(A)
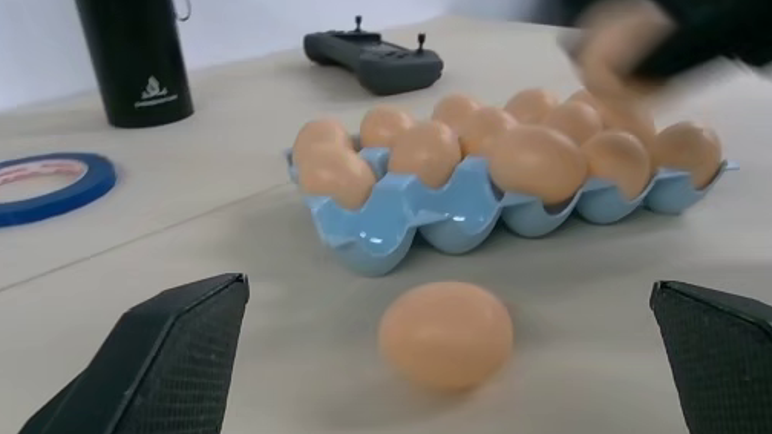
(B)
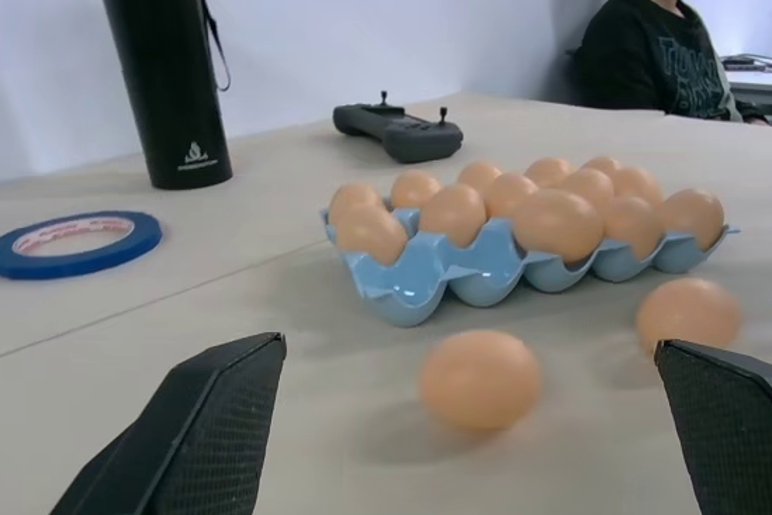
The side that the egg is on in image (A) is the right.
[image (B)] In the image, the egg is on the right.
